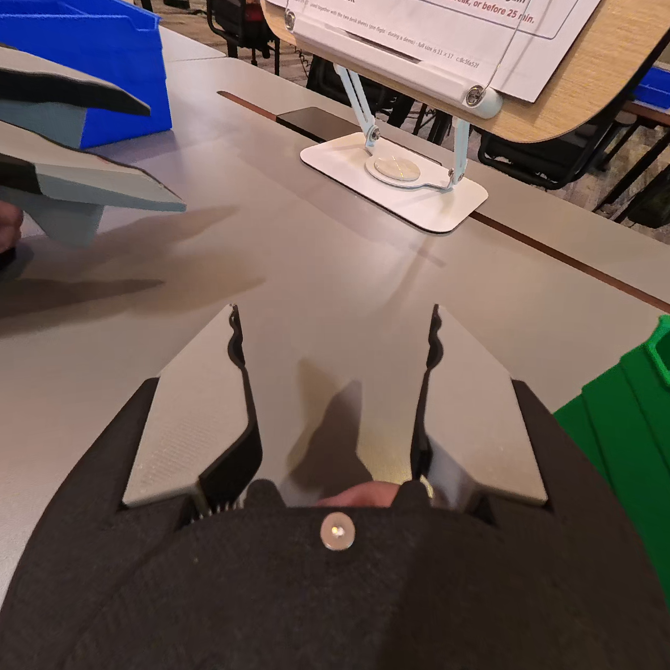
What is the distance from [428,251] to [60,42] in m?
0.377

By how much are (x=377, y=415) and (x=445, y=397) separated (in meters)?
0.110

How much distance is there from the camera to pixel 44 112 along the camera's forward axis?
183 millimetres

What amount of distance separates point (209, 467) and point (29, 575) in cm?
2.9

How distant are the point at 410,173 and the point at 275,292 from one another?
0.895 ft

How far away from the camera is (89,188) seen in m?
0.146

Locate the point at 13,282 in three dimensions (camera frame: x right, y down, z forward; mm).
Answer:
(-223, -37, 203)

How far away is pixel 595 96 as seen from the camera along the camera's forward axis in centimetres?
18.6

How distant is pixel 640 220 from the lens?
1.524m

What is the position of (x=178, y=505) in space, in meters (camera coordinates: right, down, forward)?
(-0.030, 0.033, 0.057)

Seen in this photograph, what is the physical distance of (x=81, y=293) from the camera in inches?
8.12

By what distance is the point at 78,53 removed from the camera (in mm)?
264

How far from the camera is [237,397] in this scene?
8.1 centimetres

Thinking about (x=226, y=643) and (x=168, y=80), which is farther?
(x=168, y=80)

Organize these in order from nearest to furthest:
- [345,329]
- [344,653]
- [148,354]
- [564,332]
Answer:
[344,653], [148,354], [345,329], [564,332]

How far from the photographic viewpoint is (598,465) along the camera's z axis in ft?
0.445

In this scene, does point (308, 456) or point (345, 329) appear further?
point (345, 329)

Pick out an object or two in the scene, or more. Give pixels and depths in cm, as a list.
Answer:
- green bin (628,435): 12.4 cm
- blue bin (102,59): 27.9 cm
